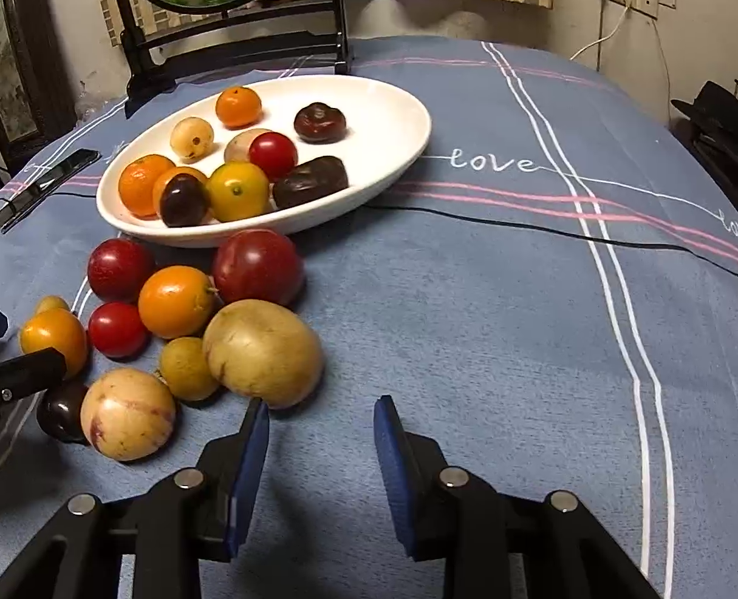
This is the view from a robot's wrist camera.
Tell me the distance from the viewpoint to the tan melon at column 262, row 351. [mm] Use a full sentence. From where the picture was taken, the tan melon at column 262, row 351 is about 119 millimeters away.
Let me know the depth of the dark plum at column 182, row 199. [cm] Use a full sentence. From the viewpoint of this photo, the dark plum at column 182, row 199 is 16.5 centimeters away.
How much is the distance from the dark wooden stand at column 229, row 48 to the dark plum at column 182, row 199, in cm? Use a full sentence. The dark plum at column 182, row 199 lies at a distance from the dark wooden stand at column 229, row 48 of about 44.9 centimeters.
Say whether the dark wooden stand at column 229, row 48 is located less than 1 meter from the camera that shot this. yes
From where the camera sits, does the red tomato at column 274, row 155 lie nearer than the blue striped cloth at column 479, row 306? no
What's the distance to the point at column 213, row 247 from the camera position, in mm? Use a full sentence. The point at column 213, row 247 appears at a camera distance of 184 millimeters.
